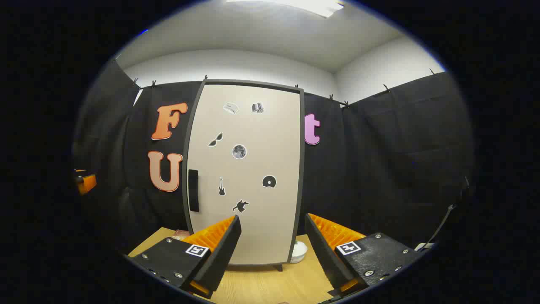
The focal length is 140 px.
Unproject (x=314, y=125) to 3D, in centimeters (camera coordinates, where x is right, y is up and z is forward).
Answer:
(39.7, 30.3, 114.8)

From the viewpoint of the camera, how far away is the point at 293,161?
1.557ft

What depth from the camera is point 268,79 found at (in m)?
1.442

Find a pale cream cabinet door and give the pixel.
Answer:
(253, 202)

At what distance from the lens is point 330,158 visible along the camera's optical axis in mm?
1139

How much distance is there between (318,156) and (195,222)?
1043mm

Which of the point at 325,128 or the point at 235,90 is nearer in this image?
the point at 235,90

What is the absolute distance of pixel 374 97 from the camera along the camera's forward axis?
0.897 metres

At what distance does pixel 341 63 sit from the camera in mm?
1583

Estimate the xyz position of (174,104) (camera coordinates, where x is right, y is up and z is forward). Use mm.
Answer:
(-824, 492, 846)

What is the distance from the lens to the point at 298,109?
1.660ft

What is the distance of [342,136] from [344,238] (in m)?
1.337

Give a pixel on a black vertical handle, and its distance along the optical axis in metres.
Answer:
(193,189), 0.366 metres

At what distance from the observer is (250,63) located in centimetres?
137.9

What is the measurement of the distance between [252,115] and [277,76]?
4.799ft

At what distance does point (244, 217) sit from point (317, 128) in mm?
1030

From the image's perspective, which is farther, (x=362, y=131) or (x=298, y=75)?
(x=298, y=75)

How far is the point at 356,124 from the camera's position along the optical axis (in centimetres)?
112.2
